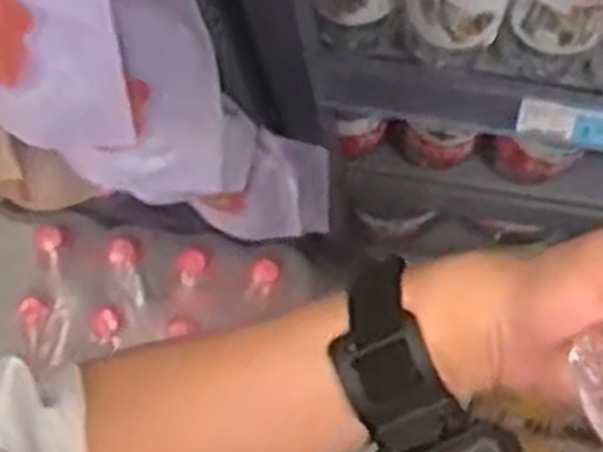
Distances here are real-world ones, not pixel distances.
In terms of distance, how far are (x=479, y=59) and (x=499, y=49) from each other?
17mm

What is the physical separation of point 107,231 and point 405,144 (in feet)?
1.454

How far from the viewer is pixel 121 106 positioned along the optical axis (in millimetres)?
482

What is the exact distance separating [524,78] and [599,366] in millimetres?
356

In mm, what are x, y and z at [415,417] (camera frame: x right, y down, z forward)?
(45, 75, 437)

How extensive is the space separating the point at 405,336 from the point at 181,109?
0.184m

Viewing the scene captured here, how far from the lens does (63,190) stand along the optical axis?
3.172 ft

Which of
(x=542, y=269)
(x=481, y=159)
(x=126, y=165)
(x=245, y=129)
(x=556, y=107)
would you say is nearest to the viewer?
(x=542, y=269)

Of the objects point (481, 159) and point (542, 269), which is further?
point (481, 159)

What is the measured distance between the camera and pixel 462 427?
0.433 m

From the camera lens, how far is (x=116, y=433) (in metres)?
0.448

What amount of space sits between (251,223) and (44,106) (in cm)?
35.9

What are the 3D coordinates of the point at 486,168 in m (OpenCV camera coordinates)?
(0.184, -0.058, 1.101)

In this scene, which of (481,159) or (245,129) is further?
(481,159)

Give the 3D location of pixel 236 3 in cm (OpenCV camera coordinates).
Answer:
(-3.5, -12.0, 60.8)

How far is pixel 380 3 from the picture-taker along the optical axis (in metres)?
0.633

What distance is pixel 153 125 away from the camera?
554 millimetres

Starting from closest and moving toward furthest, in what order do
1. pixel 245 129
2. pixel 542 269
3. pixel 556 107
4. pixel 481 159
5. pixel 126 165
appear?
1. pixel 542 269
2. pixel 126 165
3. pixel 245 129
4. pixel 556 107
5. pixel 481 159

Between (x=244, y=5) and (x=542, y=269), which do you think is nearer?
(x=542, y=269)

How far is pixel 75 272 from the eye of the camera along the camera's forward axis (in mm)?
1327

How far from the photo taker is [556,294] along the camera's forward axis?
0.395 metres

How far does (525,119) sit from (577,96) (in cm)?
3.8

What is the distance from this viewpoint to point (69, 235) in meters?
1.341
